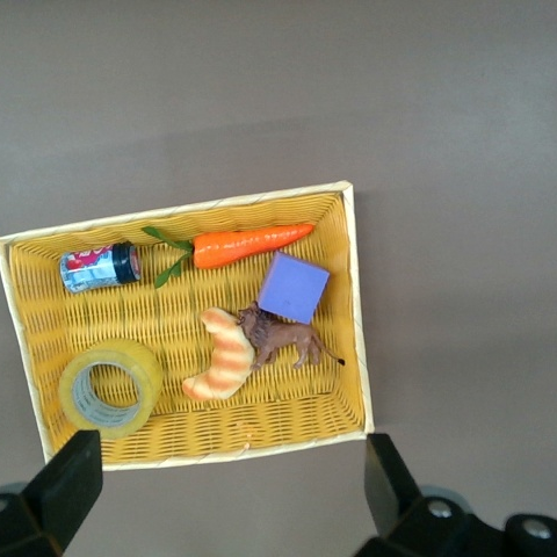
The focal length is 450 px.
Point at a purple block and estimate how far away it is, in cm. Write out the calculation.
Position in the image: (294, 283)
Opposite edges: (281, 316), (303, 260)
Size in pixels = √((303 − 281)² + (316 − 260)²) = 60 px
Physical size ≈ 6.6 cm
Depth = focal length × physical size / size in pixels = 450 × 6.6 / 60 = 49.5 cm
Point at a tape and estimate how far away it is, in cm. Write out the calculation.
Position in the image: (85, 409)
Opposite edges: (68, 365), (152, 407)
Size in pixels = √((152 − 68)² + (407 − 365)²) = 94 px
Physical size ≈ 10.8 cm
Depth = focal length × physical size / size in pixels = 450 × 10.8 / 94 = 51.7 cm
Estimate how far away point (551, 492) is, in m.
0.585
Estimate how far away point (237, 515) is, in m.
0.595
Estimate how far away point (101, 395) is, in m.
0.572
